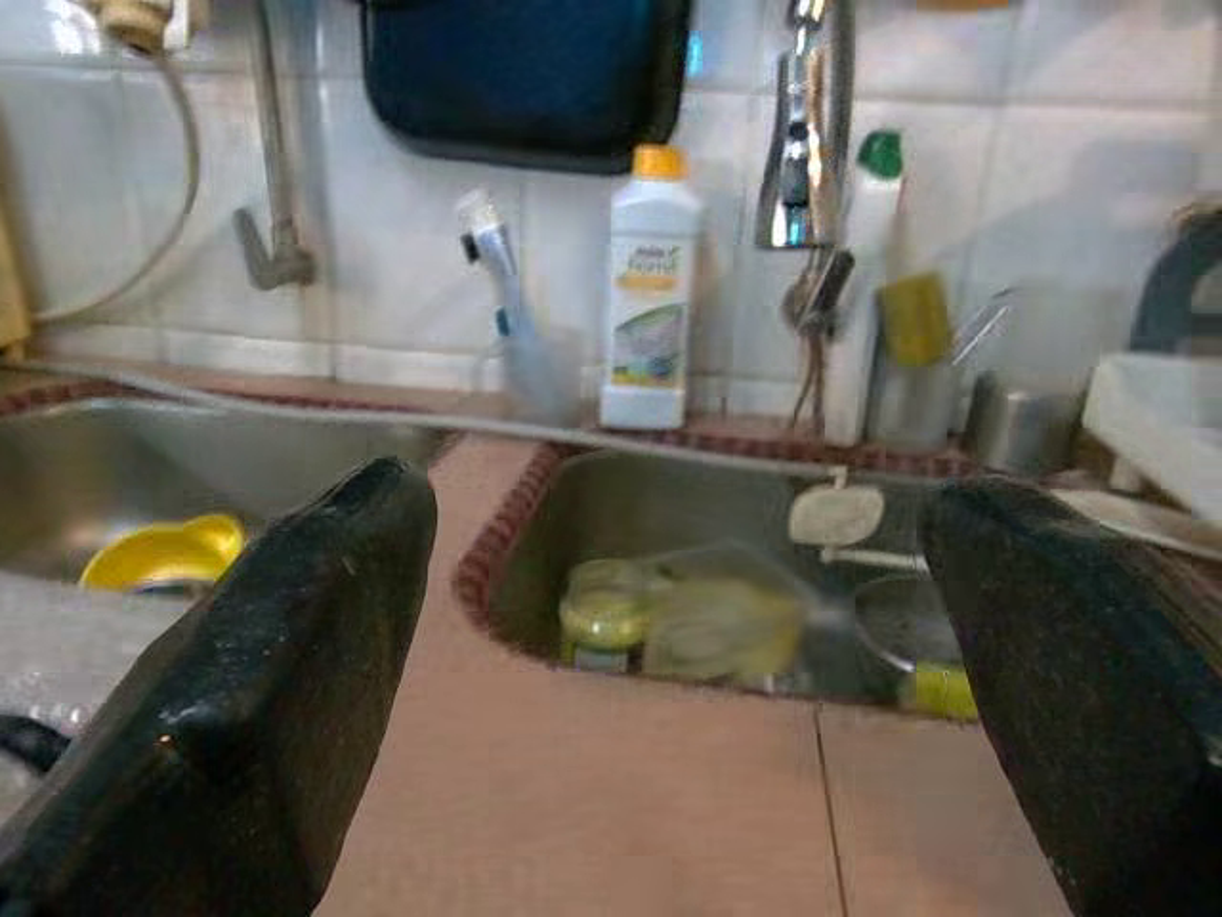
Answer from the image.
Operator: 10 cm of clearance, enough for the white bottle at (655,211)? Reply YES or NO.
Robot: YES.
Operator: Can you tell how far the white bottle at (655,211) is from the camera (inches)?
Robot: 23.1 in.
